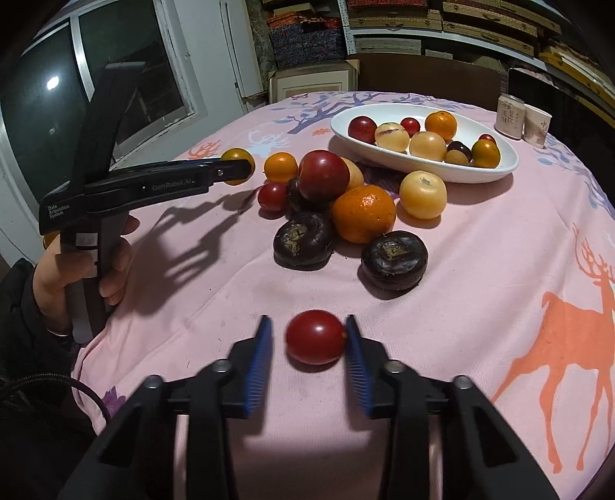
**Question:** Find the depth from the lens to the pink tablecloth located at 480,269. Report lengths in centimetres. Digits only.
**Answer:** 13.4

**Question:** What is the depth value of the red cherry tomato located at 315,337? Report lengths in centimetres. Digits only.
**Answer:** 10.6

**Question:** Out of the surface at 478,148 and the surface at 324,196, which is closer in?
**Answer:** surface at 324,196

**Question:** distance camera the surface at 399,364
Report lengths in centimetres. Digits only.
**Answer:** 7.9

